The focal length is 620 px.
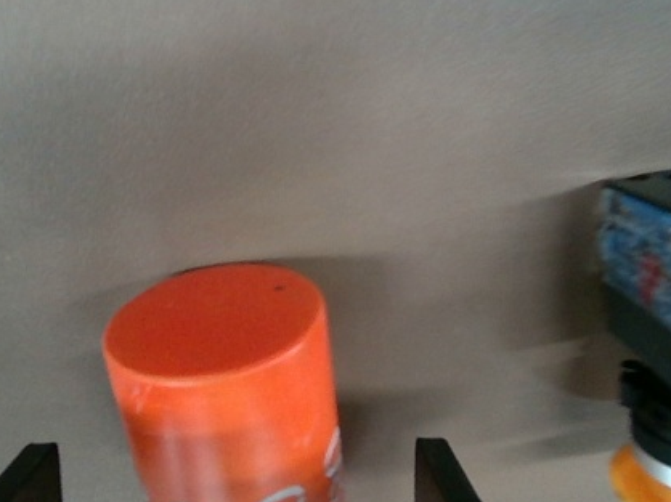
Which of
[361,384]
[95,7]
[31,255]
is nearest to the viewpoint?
[95,7]

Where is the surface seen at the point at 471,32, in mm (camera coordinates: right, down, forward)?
(28, -45, 128)

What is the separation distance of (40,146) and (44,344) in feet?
0.165

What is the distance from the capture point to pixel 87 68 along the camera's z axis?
122mm

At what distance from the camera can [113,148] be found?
0.425 feet

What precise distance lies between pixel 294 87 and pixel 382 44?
20mm

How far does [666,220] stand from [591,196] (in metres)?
0.021

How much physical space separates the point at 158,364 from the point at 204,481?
2.5 cm

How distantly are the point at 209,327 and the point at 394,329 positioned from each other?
51mm

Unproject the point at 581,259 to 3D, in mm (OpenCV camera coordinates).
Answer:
(58, 2, 154)

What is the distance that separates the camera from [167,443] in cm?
11.7

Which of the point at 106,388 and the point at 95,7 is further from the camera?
the point at 106,388

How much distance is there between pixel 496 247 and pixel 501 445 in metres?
0.060

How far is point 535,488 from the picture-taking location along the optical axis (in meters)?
0.183

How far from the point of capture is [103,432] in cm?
16.0

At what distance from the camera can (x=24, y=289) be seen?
141mm

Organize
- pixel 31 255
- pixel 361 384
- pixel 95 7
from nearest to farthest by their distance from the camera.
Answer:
pixel 95 7 → pixel 31 255 → pixel 361 384

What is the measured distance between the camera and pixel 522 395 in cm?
16.9

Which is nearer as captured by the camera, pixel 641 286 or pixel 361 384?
pixel 641 286

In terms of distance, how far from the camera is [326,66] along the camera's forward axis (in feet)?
0.418

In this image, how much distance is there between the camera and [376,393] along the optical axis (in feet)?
0.538

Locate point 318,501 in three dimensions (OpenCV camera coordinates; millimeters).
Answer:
(-4, 52, 131)
